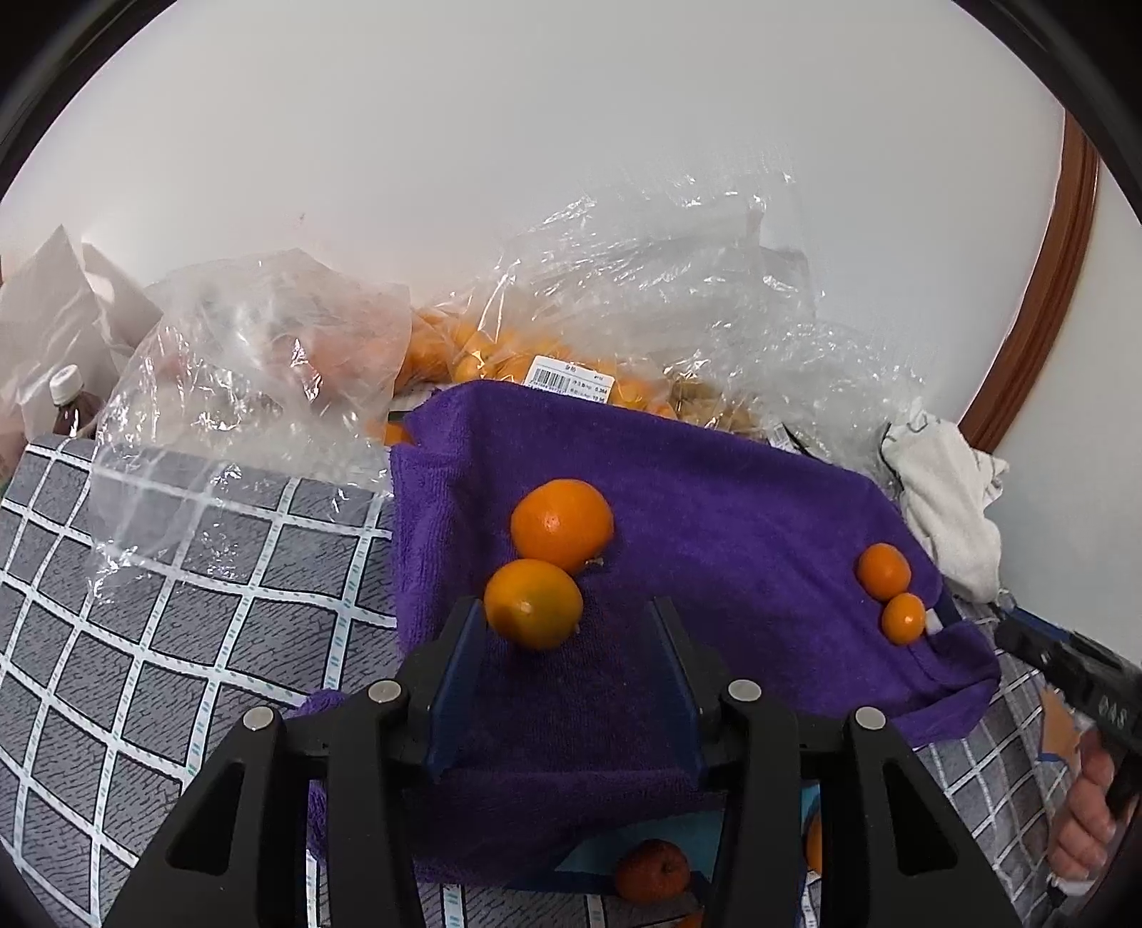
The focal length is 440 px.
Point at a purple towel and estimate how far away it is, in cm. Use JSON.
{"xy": [755, 536], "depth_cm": 25.5}
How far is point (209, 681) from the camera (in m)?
0.10
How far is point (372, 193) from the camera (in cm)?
26.1
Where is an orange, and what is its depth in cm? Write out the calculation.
Position in the image: (564, 523)
Edge pixels: (529, 493), (594, 557)
Apparent span = sqrt((594 - 529)**2 + (557 - 493)**2) = 91 px
Real span ~ 3.6 cm
Depth = focal length * real span / apparent span = 440 * 3.6 / 91 = 17.4 cm
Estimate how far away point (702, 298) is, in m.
0.33
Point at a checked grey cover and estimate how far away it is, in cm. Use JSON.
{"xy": [271, 604], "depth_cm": 13.5}
